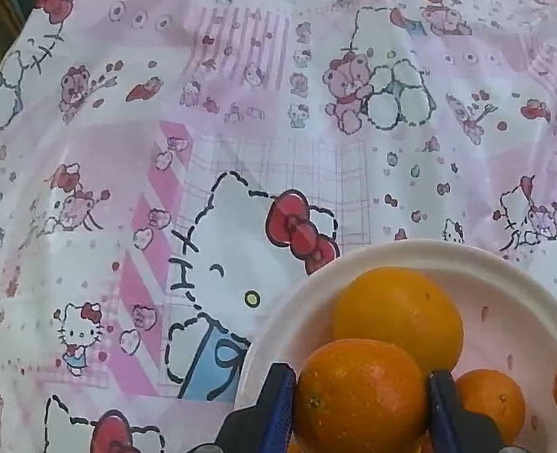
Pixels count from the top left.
Weighing pixel (x=108, y=139) against pixel (x=307, y=404) for camera distance, the nearer is pixel (x=307, y=404).
Pixel (x=535, y=398) lies at roughly 184 mm from the camera.
By my estimate, pixel (x=396, y=81) is 283 mm from the camera.
Looking through the camera, pixel (x=347, y=221) is about 245 mm away.
Pixel (x=65, y=192) appears at a camera distance of 236 mm.
The distance between the camera and pixel (x=129, y=438) comes out to 167 mm.
Measured in 3D, the distance from pixel (x=347, y=221) to pixel (x=108, y=139) is 168 mm.
